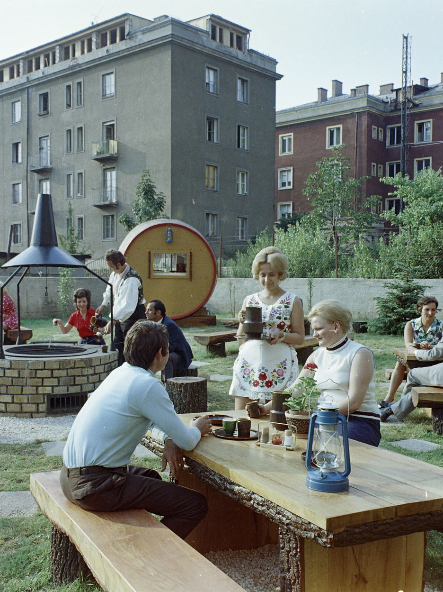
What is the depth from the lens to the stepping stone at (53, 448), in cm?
535.2
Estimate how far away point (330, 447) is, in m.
2.350
